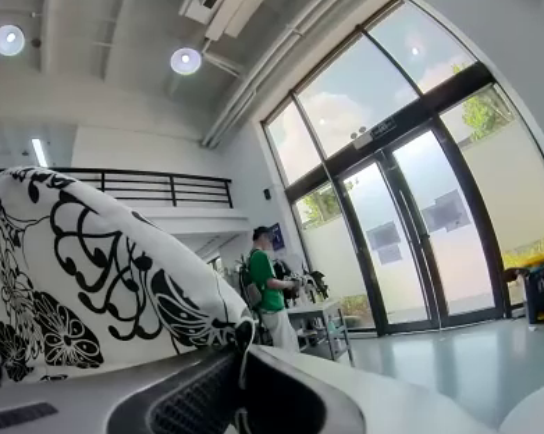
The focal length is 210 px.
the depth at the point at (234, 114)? It's 428 centimeters away.
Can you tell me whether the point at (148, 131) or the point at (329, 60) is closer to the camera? The point at (329, 60) is closest.
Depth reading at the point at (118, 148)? Looks like 346 centimeters.
